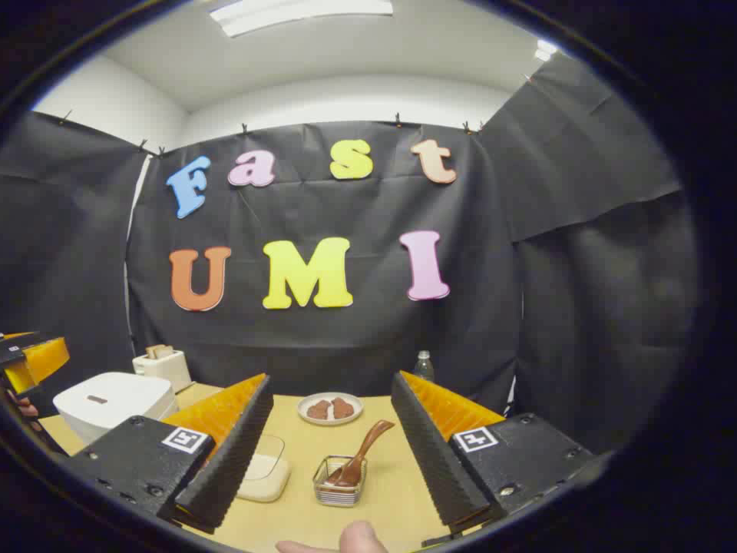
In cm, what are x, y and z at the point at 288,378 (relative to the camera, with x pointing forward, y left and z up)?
(86.7, 31.1, -46.7)

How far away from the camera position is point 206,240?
0.916 m

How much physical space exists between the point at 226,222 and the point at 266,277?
1.188 feet

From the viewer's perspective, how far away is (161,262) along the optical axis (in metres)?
0.860

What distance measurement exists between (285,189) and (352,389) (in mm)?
1021

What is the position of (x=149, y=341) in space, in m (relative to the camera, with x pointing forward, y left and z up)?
(0.787, 1.047, -0.361)

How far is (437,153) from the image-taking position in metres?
1.078

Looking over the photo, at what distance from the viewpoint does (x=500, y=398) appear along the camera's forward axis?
36.86 inches

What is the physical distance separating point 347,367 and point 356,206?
0.755 meters

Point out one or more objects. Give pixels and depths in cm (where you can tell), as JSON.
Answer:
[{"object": "wire chopstick holder", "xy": [338, 482]}, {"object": "wooden spoon", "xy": [363, 455], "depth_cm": 32.5}, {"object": "plate", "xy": [330, 408], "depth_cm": 67.2}]

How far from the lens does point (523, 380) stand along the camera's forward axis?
86.9 centimetres

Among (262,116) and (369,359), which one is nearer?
(369,359)

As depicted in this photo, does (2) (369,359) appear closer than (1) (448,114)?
Yes

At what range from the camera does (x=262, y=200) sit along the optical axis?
97.7 cm

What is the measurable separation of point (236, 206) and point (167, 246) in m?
0.426

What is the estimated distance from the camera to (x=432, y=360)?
3.045 ft

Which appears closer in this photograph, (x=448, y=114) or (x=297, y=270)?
(x=297, y=270)

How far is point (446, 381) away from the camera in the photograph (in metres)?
0.923
